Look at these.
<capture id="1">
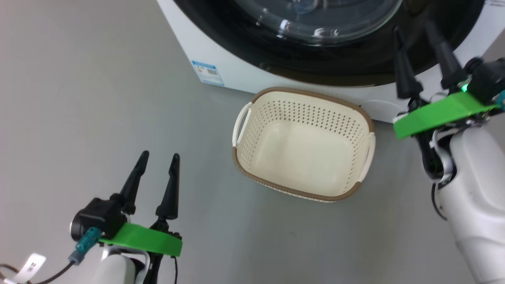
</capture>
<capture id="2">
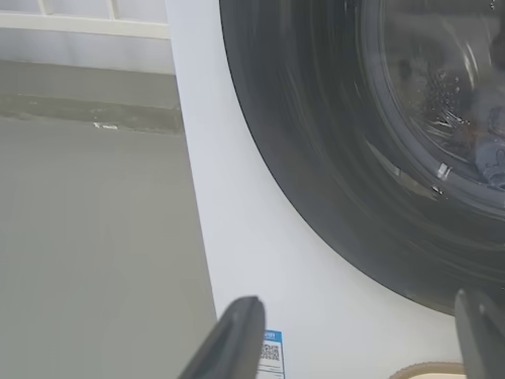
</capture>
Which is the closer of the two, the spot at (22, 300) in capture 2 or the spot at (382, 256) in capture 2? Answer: spot at (382, 256) in capture 2
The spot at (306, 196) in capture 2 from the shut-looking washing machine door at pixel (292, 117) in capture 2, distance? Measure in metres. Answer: 0.067
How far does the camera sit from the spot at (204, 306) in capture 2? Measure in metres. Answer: 0.779
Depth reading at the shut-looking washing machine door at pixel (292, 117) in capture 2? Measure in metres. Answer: 0.386
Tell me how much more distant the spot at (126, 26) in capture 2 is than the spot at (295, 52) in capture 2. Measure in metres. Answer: 0.857
